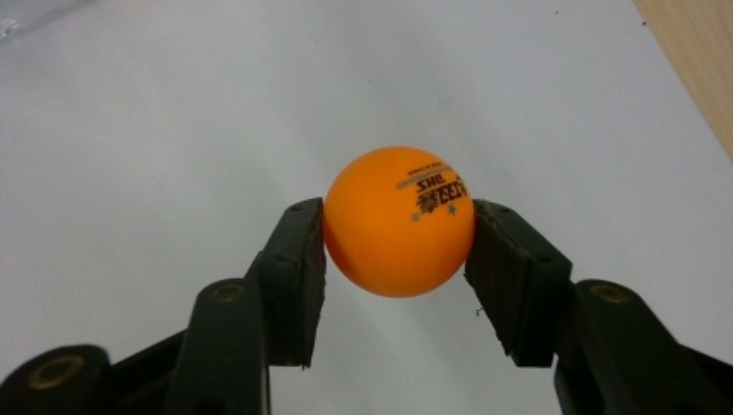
Question: Quick one: depth of point (426, 339)? Tell me briefly.
Answer: Roughly 20.8 cm from the viewpoint.

Question: Need depth of the orange ball from the camera. Answer in a sentence.
Answer: It's roughly 7.2 cm from the lens.

Question: Camera-to-point (678, 135) range? Tell me briefly.
Answer: Close to 23.3 cm.

